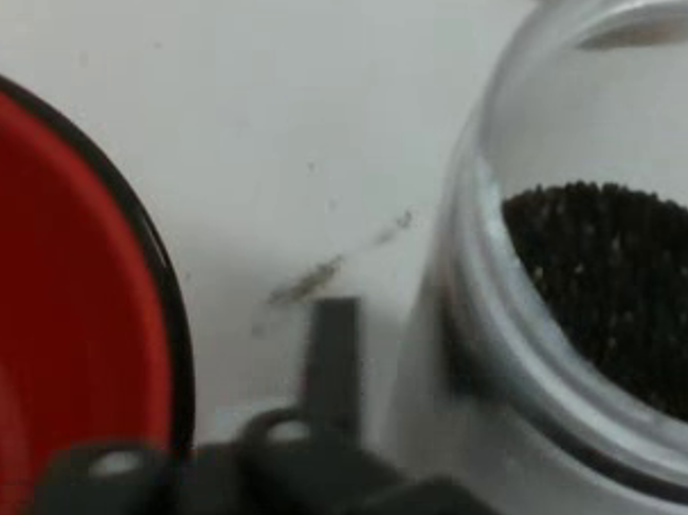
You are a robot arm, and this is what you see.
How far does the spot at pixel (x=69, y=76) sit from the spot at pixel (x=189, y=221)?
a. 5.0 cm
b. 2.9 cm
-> a
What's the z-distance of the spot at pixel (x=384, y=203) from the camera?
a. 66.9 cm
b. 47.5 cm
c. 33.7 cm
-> c
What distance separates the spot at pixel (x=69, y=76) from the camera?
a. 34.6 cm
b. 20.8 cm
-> a
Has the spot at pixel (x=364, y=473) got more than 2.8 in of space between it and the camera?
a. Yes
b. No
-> a
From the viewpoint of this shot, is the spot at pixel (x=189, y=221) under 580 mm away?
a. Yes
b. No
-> a
